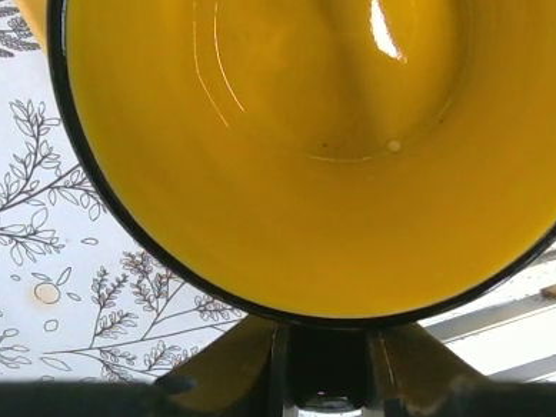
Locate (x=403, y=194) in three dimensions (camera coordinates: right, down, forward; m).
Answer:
(0.029, -0.003, 0.126)

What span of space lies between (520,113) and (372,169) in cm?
4.6

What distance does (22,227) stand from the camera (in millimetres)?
200

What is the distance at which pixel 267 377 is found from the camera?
9.1 centimetres

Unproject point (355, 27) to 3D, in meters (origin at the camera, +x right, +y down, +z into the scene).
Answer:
(0.020, -0.047, 0.144)

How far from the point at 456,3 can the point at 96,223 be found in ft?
0.440

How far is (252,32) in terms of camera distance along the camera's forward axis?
0.142 meters

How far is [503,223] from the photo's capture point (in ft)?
0.310

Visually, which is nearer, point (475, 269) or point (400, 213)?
point (475, 269)

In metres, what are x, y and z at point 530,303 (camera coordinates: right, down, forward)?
(0.091, 0.034, 0.190)

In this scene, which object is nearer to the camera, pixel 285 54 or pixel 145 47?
pixel 145 47

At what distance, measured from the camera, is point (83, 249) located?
20.0cm

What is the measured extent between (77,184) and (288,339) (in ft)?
0.380

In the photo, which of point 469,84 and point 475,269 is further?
point 469,84

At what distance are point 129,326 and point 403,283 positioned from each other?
0.141m

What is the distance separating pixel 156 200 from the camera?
94mm

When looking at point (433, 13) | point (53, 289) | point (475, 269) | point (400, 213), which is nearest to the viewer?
point (475, 269)

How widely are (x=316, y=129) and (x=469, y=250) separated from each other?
0.222ft

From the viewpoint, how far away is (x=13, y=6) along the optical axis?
172 mm

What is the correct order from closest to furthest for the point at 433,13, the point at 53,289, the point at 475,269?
the point at 475,269
the point at 433,13
the point at 53,289

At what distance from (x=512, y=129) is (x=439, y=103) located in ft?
0.132

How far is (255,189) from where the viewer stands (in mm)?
124

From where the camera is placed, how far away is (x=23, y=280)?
0.681ft
